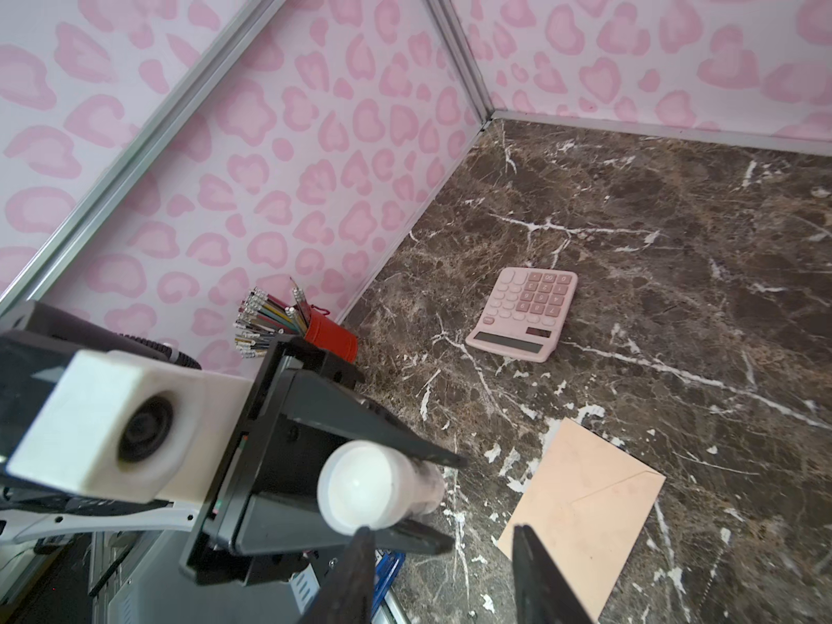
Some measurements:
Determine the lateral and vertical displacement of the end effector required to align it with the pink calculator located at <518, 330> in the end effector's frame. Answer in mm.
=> To center the pink calculator located at <518, 330> on the tool axis, the gripper moves 110 mm right and 147 mm down.
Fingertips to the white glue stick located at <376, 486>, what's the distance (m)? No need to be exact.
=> Distance is 0.03 m.
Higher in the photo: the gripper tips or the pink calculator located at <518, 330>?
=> The pink calculator located at <518, 330> is higher in the photo.
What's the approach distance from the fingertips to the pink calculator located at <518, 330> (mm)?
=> Estimated 353 mm.
